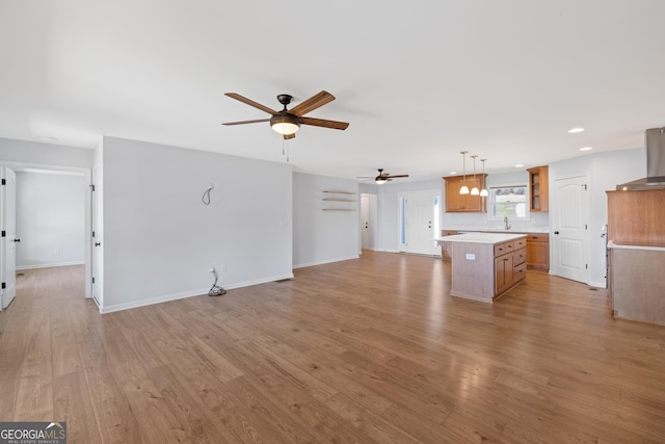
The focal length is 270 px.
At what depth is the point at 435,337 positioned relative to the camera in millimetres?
2938

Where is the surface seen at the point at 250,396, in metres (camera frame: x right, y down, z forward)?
(-0.60, 1.29, 2.02)

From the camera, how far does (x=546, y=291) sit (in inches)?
182

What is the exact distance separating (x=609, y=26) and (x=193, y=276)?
5353 mm

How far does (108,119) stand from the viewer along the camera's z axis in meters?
3.10

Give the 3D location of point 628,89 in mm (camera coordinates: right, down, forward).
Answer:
(2606, -1163, 2414)

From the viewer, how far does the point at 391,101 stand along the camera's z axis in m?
2.64

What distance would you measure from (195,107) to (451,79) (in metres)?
2.44

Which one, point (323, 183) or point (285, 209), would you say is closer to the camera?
point (285, 209)

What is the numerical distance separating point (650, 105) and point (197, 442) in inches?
190

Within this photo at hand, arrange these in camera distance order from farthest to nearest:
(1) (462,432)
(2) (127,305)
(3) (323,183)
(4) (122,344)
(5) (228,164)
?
(3) (323,183), (5) (228,164), (2) (127,305), (4) (122,344), (1) (462,432)

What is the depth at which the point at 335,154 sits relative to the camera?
489cm

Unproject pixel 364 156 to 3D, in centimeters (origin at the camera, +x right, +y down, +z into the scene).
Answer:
(59, -121, 508)

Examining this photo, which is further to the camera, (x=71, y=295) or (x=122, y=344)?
(x=71, y=295)

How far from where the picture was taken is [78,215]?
7324mm

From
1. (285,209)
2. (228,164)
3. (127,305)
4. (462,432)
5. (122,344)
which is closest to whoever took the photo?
(462,432)

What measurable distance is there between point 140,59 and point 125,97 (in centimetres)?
83

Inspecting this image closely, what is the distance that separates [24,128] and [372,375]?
16.1 ft

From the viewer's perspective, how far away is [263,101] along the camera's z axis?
263 centimetres

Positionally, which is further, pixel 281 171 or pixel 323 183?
pixel 323 183

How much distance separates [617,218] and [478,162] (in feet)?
8.04

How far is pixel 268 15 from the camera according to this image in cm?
152

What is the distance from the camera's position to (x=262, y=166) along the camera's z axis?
5.44m
